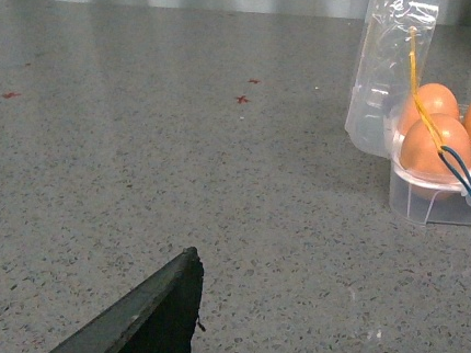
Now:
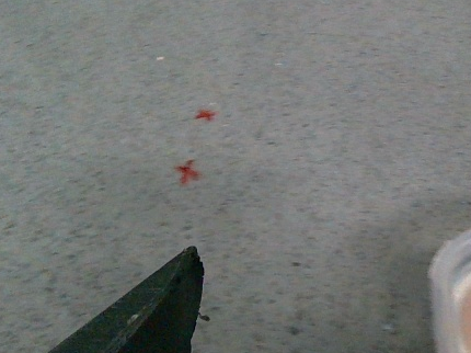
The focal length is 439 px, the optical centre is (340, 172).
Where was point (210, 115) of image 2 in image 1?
[256, 83]
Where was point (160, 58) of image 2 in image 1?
[225, 63]
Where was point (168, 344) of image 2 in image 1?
on the gripper
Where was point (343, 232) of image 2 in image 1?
[334, 123]
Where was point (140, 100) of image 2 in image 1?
[213, 77]
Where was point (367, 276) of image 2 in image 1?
[347, 137]
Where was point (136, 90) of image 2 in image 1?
[210, 73]
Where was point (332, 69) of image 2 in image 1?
[334, 70]
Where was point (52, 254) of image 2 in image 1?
[161, 123]
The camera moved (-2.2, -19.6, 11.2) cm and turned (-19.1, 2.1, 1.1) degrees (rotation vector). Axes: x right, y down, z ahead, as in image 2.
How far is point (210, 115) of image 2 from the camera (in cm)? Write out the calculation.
In image 1: (256, 83)
Lens distortion: small
With the camera's turn undone = (256, 83) rotated by (19.1, -2.1, -1.1) degrees = (223, -87)
Disparity in y = -87 - 115 = -202 px
Pixels from centre = -87 - 172 = -259 px
Depth = (focal length × move down - pixels from centre × move ahead) / disparity = (439 × (-19.6) - (-259) × 11.2) / (-202) = (-8604.4 - (-2900.8)) / (-202) = -5703.6 / (-202) = 28.2 cm
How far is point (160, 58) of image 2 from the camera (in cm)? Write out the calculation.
In image 1: (225, 63)
Lens distortion: small
With the camera's turn undone = (225, 63) rotated by (19.1, -2.1, -1.1) degrees = (184, -113)
Disparity in y = -113 - 58 = -171 px
Pixels from centre = -113 - 172 = -285 px
Depth = (focal length × move down - pixels from centre × move ahead) / disparity = (439 × (-19.6) - (-285) × 11.2) / (-171) = (-8604.4 - (-3192)) / (-171) = -5412.4 / (-171) = 31.7 cm
